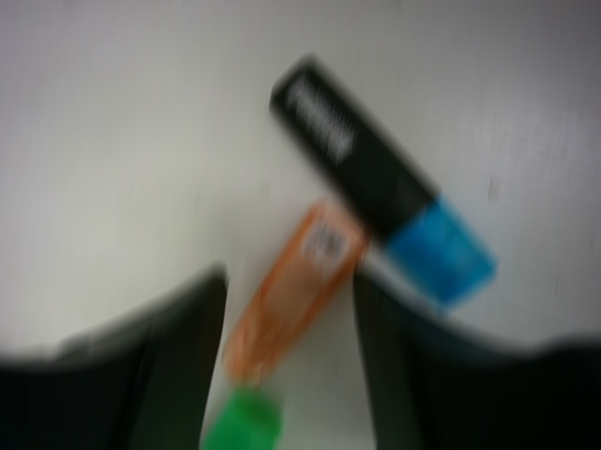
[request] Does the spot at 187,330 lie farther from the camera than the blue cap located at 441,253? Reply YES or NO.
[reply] NO
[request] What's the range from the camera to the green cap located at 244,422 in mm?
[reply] 153
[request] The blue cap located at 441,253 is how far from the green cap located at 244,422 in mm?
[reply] 105
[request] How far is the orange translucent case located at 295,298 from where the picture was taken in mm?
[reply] 143
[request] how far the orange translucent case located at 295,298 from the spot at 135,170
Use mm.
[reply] 96
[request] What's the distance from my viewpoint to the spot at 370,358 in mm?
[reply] 115
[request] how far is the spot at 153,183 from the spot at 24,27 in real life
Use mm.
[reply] 104
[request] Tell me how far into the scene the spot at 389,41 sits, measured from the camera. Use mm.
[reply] 141
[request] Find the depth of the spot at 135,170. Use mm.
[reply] 171
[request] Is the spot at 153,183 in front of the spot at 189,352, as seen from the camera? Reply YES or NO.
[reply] NO
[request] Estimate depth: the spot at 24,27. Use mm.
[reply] 181
